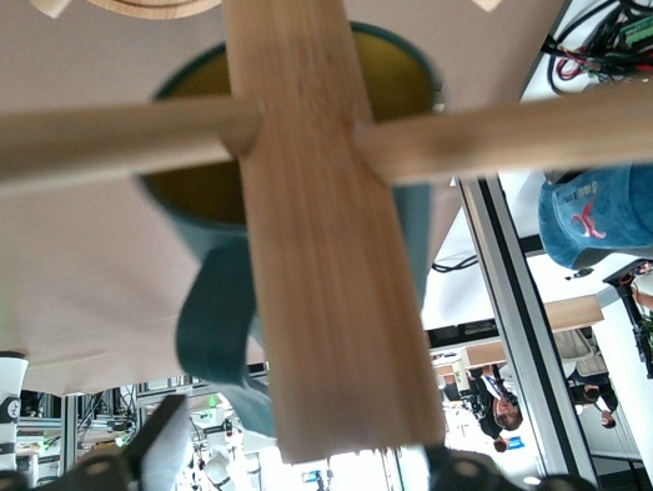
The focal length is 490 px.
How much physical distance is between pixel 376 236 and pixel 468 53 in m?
0.408

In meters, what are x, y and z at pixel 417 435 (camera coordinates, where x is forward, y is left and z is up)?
(0.066, -0.012, -0.026)

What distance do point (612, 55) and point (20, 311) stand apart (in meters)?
0.932

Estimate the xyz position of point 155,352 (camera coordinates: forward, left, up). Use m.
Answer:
(1.319, 0.468, -0.295)

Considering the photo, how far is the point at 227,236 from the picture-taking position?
11.1 centimetres

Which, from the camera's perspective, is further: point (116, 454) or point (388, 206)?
point (116, 454)

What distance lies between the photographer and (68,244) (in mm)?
629

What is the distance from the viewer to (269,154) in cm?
8.0

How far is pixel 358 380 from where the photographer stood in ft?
0.222

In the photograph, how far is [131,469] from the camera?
0.372 ft

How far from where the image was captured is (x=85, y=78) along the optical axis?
375mm

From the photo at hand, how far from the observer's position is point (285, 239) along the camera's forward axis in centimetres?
7.5

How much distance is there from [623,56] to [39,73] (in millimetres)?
492

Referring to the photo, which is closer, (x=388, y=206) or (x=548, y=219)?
(x=388, y=206)

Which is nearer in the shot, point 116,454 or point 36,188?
point 36,188

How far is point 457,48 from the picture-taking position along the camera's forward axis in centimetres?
41.9

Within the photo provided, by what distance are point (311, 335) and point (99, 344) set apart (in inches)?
47.85

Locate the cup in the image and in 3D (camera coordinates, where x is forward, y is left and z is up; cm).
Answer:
(204,321), at (11.8, 3.0, -1.9)
